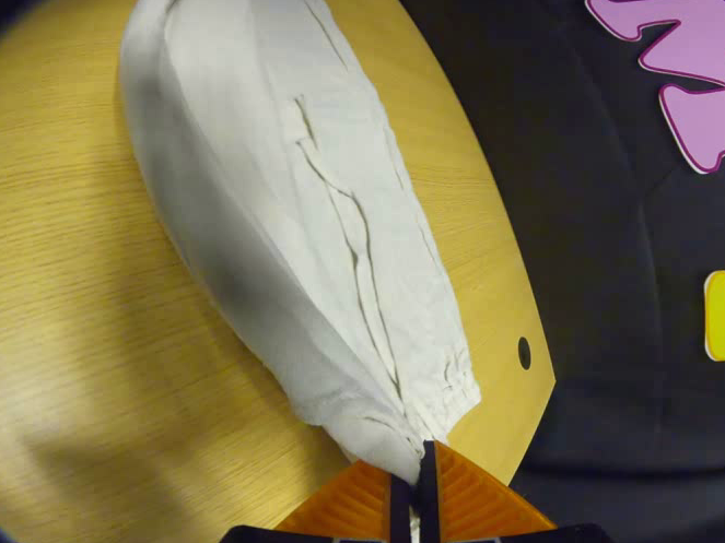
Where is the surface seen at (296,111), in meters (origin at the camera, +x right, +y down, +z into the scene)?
(-0.056, -0.144, 0.250)

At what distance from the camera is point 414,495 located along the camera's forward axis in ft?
0.290

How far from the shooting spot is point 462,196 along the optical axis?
44.3 centimetres

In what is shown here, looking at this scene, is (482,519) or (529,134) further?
(529,134)

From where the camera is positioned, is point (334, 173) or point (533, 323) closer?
point (334, 173)

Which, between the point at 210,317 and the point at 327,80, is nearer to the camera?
the point at 210,317

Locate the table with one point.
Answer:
(37, 273)

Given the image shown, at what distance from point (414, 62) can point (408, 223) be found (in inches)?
15.17

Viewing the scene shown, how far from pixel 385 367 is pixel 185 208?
0.588 feet

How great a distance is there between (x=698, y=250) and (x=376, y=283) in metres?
0.465

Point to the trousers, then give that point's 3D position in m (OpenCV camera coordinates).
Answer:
(278,186), at (-0.055, -0.062, 0.216)

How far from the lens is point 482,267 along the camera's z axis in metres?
0.430

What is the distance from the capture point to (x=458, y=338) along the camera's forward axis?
1.072 feet

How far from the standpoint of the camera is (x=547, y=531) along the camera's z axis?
0.051 metres

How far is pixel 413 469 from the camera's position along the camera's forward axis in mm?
102

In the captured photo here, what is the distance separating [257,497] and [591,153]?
60.8 cm

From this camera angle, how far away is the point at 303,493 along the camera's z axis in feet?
0.558

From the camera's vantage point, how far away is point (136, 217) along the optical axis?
0.157m

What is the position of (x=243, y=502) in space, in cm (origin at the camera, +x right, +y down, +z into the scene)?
(-7.1, 13.9, 14.4)
